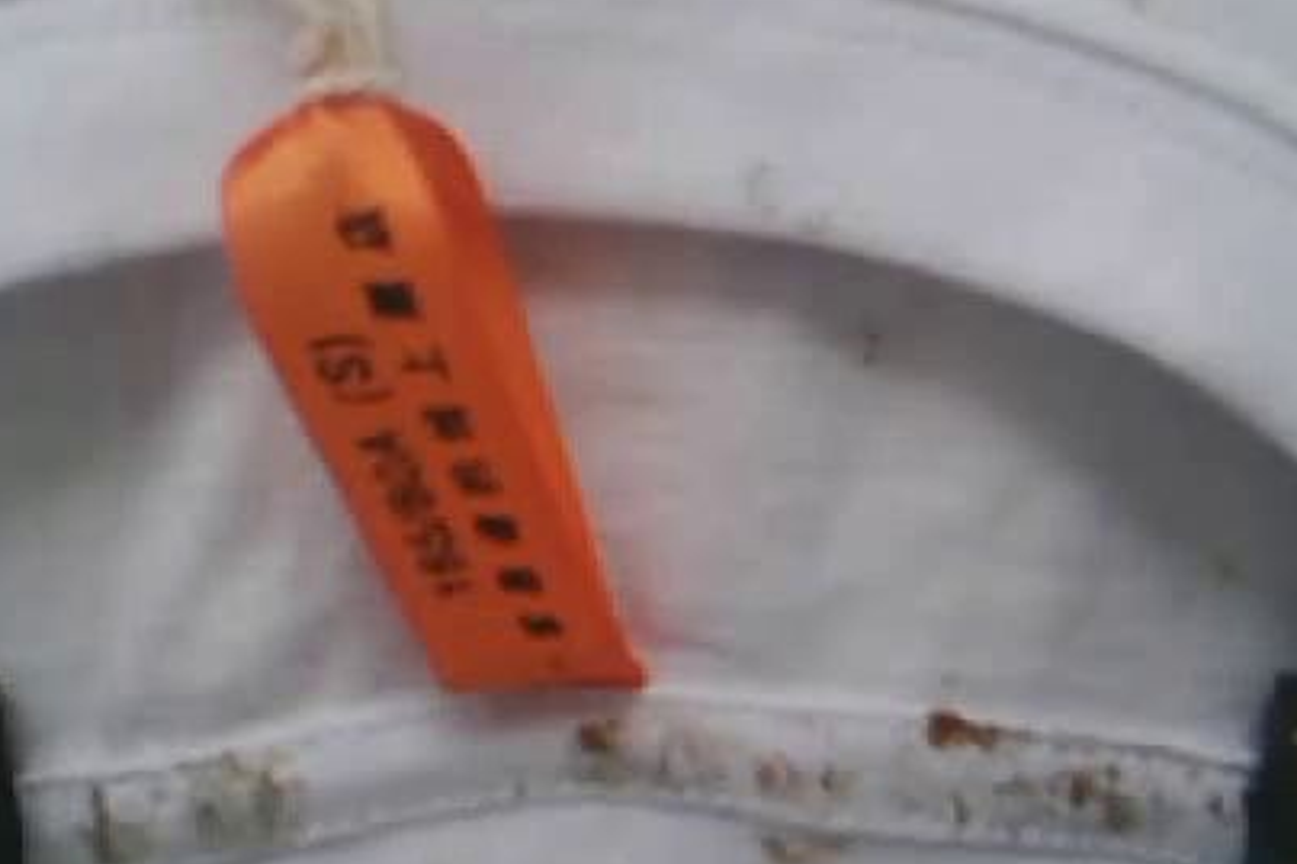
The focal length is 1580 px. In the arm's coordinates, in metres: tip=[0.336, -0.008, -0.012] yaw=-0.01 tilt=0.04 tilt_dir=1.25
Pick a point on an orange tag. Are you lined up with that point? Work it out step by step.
Orange tag: pixel (370, 274)
Spot straight below the gripper: (647, 786)
Offset right in the picture ≈ -0.016 m
Offset up in the picture ≈ 0.044 m
Picture right, in the arm's axes = (cos(yaw), sin(yaw)) = (cos(-0.01), sin(-0.01)) = (1.000, -0.010)
Picture up, in the arm's axes = (-sin(yaw), cos(yaw)) = (0.010, 1.000)
Move = offset right × picture right + offset up × picture up = -0.016 × (1.000, -0.010) + 0.044 × (0.010, 1.000) = (-0.016, 0.044) m
Goal = tip + move = (0.336, -0.008) + (-0.016, 0.044) = (0.320, 0.036) m
Distance to move = √((-0.016)² + 0.044²) = 0.047 m
Lined up (within 0.02 m)? 0.047 ≥ 0.02, so no
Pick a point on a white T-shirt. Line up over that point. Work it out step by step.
White T-shirt: pixel (1057, 117)
Spot straight below the gripper: (647, 786)
Offset right in the picture ≈ 0.026 m
Offset up in the picture ≈ 0.051 m
Picture right, in the arm's axes = (cos(yaw), sin(yaw)) = (cos(-0.01), sin(-0.01)) = (1.000, -0.010)
Picture up, in the arm's axes = (-sin(yaw), cos(yaw)) = (0.010, 1.000)
Move = offset right × picture right + offset up × picture up = 0.026 × (1.000, -0.010) + 0.051 × (0.010, 1.000) = (0.027, 0.051) m
Goal = tip + move = (0.336, -0.008) + (0.027, 0.051) = (0.363, 0.043) m
Distance to move = √(0.027² + 0.051²) = 0.058 m
Lined up to begin with (within 0.02 m)? 0.058 ≥ 0.02, so no
